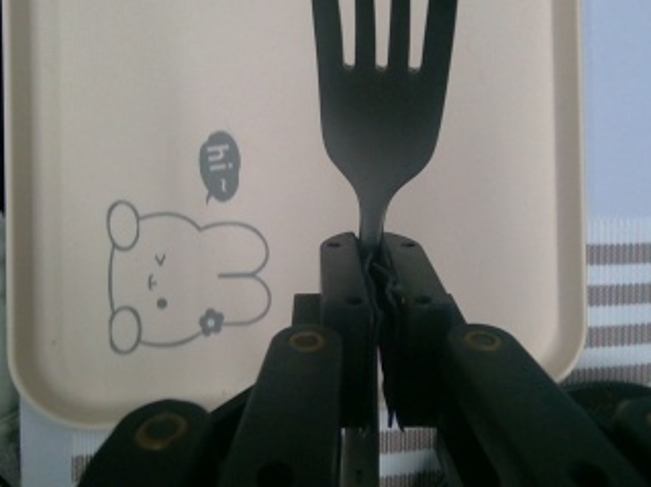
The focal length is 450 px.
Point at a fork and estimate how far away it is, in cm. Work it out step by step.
Location: (380, 102)
Edge pixels: (323, 127), (439, 127)
Size in pixels = 439 - 323 = 116 px
Real size ~ 2.6 cm
Depth = focal length * real size / size in pixels = 450 * 2.6 / 116 = 10.1 cm
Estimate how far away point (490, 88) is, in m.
0.231
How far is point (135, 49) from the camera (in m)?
0.200
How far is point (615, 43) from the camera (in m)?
0.248
